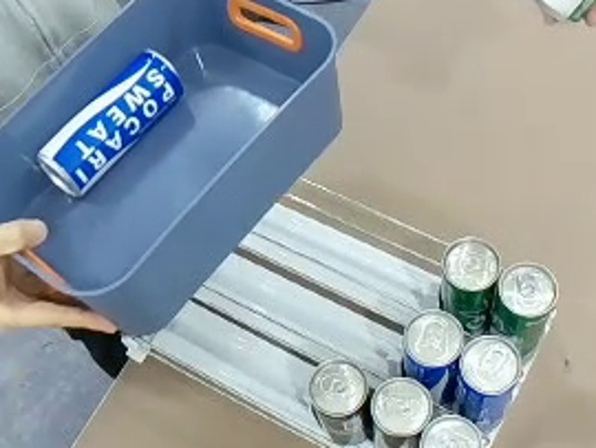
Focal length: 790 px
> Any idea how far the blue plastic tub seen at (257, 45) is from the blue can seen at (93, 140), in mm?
167 mm.
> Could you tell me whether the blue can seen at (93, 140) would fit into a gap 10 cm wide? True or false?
True.
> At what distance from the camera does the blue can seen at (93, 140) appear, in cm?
63.1 cm.
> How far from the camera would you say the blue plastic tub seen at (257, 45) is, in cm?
67.2 cm.
